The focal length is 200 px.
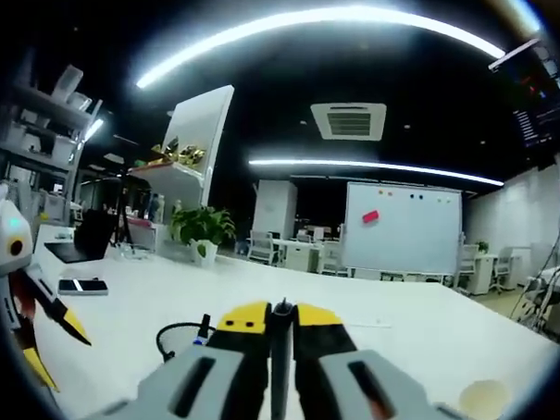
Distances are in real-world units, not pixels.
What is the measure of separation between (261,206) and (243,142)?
7.675ft

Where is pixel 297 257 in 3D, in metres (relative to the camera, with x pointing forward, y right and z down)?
(3.145, 0.288, 0.785)

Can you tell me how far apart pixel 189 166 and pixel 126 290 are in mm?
970

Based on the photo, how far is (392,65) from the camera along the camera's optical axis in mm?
1328

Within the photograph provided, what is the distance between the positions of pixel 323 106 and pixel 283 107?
0.662 metres

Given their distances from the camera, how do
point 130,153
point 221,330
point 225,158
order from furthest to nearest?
point 225,158 → point 130,153 → point 221,330

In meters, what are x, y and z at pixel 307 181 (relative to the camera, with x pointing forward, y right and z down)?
(5.851, 0.842, -0.857)

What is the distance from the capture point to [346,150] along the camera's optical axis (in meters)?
3.484

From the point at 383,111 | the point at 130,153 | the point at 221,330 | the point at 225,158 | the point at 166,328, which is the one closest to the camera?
the point at 221,330

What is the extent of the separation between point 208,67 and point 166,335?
2.581m

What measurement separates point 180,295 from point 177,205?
2.784ft

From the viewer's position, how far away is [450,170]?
303.5 centimetres

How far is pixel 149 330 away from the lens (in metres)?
0.266

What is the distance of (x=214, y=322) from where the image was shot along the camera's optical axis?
1.260 feet

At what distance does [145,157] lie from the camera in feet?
3.255

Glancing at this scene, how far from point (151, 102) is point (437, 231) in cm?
398.6

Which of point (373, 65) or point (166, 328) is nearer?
point (166, 328)

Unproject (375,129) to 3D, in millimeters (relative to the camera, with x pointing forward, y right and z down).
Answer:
(2318, 1320, -1129)

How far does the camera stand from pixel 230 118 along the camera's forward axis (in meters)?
2.927

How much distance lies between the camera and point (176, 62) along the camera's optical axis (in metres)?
1.472

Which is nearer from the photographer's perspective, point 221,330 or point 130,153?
point 221,330

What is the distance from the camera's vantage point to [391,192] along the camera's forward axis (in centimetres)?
117.6

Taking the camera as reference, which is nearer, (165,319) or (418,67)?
(165,319)
